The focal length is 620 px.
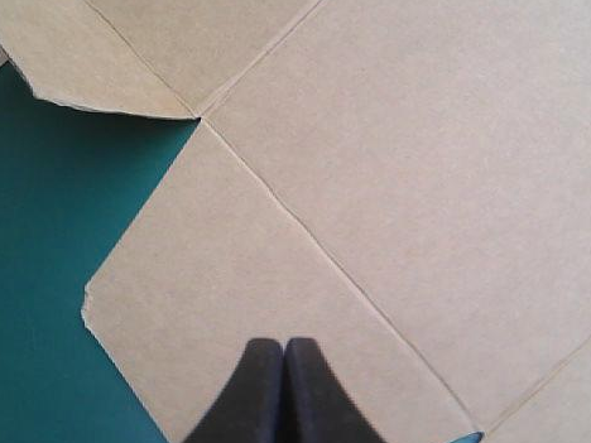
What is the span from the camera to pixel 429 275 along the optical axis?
264 millimetres

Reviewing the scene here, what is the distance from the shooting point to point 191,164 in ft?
0.930

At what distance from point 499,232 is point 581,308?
0.044 metres

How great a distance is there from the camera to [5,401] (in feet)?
0.847

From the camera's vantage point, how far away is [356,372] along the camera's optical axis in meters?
0.255

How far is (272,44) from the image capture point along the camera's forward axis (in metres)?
0.299

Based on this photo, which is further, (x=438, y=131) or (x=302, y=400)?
(x=438, y=131)

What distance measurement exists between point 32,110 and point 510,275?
231mm

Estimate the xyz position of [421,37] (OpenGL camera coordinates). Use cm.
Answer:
(5.9, 8.7, -29.7)

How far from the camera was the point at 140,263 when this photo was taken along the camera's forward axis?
10.70 inches

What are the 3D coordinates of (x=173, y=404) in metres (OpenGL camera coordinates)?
(-0.050, -0.075, -0.254)

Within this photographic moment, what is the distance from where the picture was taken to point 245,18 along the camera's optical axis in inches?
11.97

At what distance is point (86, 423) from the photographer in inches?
10.01

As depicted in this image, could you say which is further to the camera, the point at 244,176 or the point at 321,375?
the point at 244,176

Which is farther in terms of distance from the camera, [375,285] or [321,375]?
[375,285]

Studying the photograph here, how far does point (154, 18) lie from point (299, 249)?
0.454 ft

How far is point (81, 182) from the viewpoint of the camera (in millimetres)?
285

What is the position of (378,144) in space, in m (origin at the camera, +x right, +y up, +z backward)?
(0.037, 0.035, -0.282)

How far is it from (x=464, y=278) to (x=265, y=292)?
8.3cm

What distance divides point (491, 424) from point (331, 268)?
0.087m
